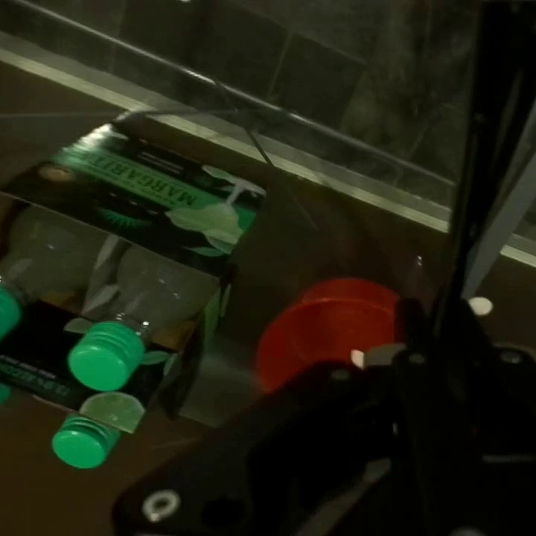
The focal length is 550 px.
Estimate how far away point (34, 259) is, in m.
0.260
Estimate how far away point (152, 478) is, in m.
0.090
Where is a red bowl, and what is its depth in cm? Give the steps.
Position in the image: (322, 321)
Edges: (257, 351), (400, 298)
Size in the image = √((400 − 257)² + (351 − 298)²) = 153 px
Actual size ≈ 10.3 cm
Distance from the camera = focal length × actual size ÷ size in the image = 550 × 10.3 ÷ 153 = 37.0 cm
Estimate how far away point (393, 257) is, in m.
0.385
